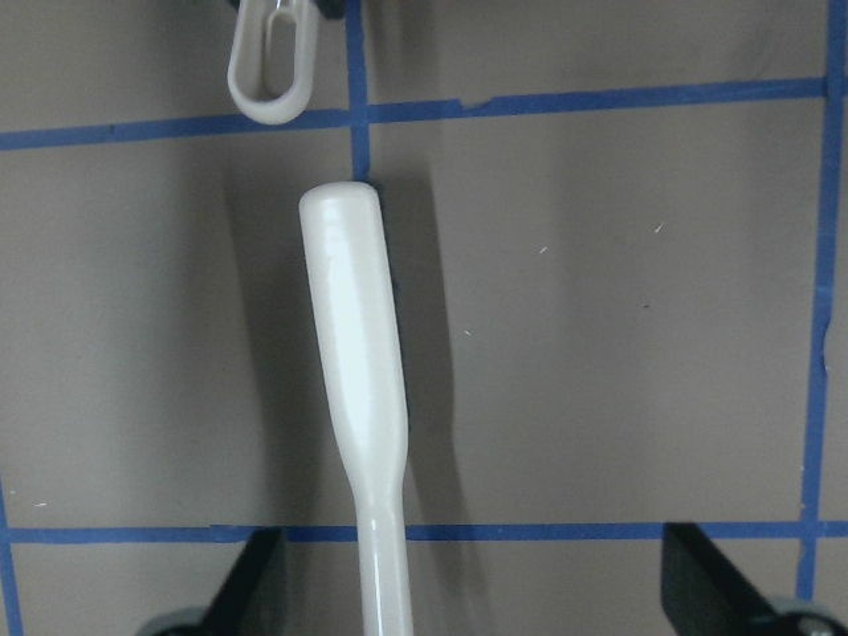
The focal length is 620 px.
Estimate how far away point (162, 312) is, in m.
0.354
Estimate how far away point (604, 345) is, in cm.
33.8
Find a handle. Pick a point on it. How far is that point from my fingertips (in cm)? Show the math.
Where the fingertips would meet: pixel (472, 541), depth ≈ 16.0 cm
Handle: pixel (339, 212), depth ≈ 28.2 cm
Ahead = object depth - fingertip depth = 28.2 - 16.0 = 12.2 cm
Right of the fingertips ≈ -5.1 cm
Down from the fingertips ≈ -10.7 cm
Distance = √(ahead² + right² + down²) = √(12.2² + (-5.1)² + (-10.7)²) = 17.0 cm
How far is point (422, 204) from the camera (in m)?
0.335
